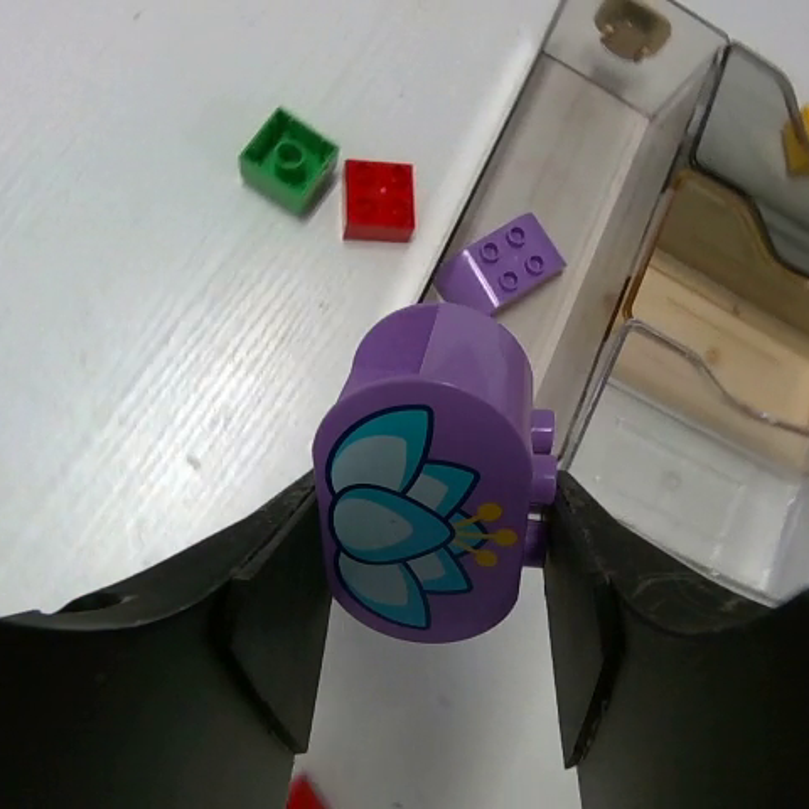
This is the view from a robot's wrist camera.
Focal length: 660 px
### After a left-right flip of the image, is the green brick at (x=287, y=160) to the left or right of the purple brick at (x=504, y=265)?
Right

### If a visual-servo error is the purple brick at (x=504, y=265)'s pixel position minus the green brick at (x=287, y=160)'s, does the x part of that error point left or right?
Right

